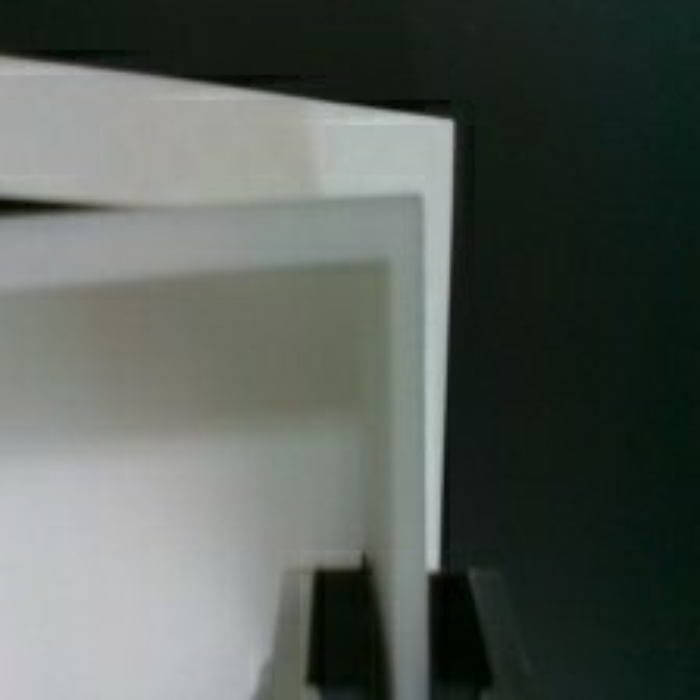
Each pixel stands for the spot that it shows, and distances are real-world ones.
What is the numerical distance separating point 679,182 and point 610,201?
34 mm

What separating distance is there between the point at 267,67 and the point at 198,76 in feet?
0.076

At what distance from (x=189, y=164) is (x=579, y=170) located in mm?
150

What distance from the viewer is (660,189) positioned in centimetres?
20.8

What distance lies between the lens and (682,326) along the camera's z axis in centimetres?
21.5

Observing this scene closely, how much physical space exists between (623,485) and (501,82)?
11.1cm

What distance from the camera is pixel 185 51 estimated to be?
167mm

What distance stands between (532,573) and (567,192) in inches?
3.52

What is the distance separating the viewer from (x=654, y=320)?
21.2 cm

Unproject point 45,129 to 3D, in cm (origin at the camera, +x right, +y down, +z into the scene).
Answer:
(-8.4, -3.3, 13.4)

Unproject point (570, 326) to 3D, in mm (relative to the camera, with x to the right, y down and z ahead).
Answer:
(88, -4, 203)

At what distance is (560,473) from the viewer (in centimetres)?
20.6

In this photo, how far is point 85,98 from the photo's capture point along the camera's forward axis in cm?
13.5

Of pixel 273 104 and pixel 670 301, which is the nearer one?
pixel 273 104

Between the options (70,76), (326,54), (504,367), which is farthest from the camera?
(504,367)

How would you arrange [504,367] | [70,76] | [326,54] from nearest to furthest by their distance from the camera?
[70,76]
[326,54]
[504,367]

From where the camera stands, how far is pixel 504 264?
0.196 meters

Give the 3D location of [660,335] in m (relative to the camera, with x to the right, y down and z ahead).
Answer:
(0.131, -0.002, 0.213)

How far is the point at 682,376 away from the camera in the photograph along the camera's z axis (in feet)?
0.710

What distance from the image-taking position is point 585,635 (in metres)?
0.214

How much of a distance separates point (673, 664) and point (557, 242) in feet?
0.411

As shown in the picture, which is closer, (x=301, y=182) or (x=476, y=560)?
(x=301, y=182)

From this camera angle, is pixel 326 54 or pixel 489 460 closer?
pixel 326 54
